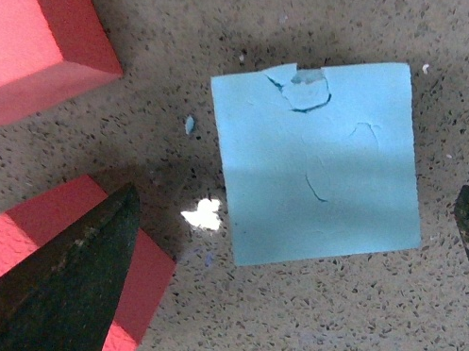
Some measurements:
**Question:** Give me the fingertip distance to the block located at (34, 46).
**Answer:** 8.4 cm

